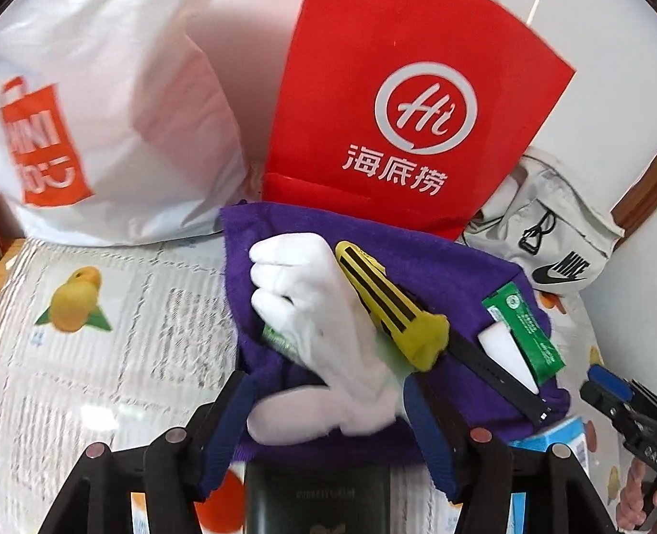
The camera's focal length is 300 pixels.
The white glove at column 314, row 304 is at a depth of 16cm.
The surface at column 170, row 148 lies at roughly 16cm from the camera.
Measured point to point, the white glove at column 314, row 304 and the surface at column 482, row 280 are 25cm apart.
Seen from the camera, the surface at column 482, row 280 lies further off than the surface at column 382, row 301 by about 13cm.
